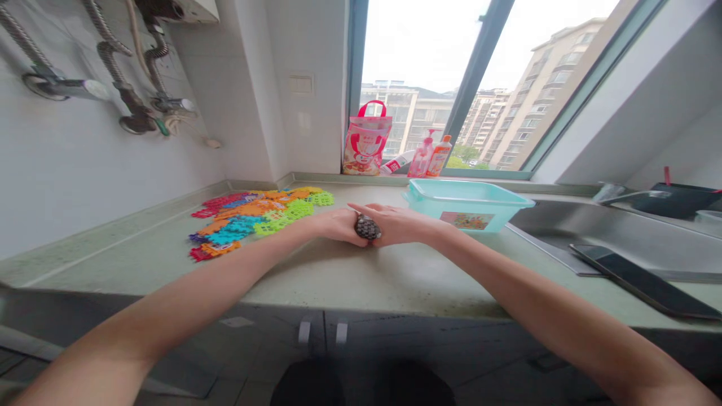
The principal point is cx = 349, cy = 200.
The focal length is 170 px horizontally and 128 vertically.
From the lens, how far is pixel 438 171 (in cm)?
76.5

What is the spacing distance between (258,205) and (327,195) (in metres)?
0.214

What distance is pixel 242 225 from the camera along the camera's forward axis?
1.276ft

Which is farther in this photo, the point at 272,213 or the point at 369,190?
the point at 369,190

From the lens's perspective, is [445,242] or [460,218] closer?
[445,242]

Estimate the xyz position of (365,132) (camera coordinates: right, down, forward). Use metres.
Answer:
(0.056, -0.315, 0.607)

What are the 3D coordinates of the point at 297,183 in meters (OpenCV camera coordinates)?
(-0.233, -0.101, 0.776)

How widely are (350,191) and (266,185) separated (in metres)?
0.367

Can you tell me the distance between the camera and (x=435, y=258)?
33.6cm

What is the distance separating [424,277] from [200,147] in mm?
702

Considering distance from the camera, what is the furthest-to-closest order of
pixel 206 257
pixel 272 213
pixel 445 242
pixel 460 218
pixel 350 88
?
pixel 350 88
pixel 272 213
pixel 460 218
pixel 206 257
pixel 445 242

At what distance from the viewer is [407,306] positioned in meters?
0.243

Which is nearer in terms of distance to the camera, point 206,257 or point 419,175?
point 206,257

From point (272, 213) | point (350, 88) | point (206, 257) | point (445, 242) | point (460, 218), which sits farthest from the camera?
point (350, 88)

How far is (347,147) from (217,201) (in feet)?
1.657

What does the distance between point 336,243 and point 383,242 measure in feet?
0.322

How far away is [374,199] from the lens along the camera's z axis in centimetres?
86.7

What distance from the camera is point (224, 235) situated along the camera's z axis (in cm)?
35.8

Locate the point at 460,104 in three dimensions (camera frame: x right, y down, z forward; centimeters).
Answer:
(42.6, -48.5, 66.6)

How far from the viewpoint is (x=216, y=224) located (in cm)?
37.7

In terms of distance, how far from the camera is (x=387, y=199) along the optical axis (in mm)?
867

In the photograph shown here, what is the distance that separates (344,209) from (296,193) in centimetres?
24.9

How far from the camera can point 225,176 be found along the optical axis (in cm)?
62.2
